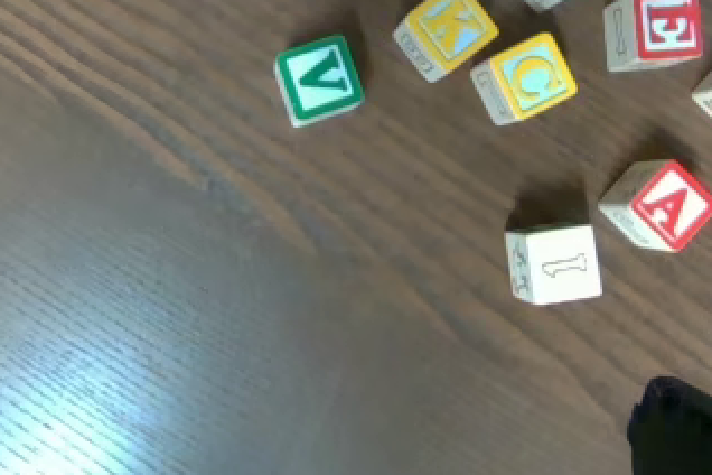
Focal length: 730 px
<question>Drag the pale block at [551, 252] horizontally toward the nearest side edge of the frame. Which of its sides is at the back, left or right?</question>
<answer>left</answer>
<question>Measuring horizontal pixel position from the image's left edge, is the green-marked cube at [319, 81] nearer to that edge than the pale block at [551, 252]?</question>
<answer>yes</answer>
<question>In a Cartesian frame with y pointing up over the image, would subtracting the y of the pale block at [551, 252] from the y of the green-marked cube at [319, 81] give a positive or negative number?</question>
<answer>positive</answer>
